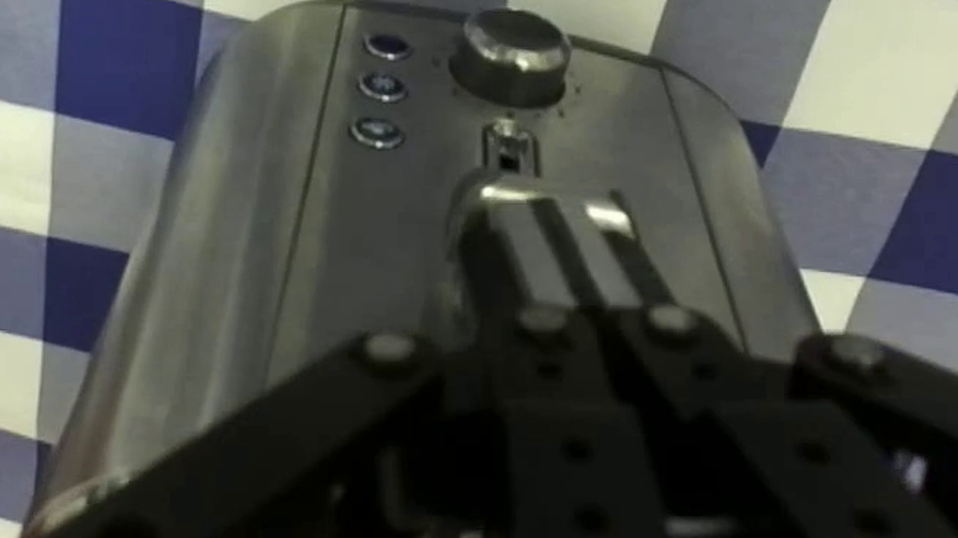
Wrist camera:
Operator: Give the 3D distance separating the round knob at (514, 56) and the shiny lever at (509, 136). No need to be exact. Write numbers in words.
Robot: two centimetres
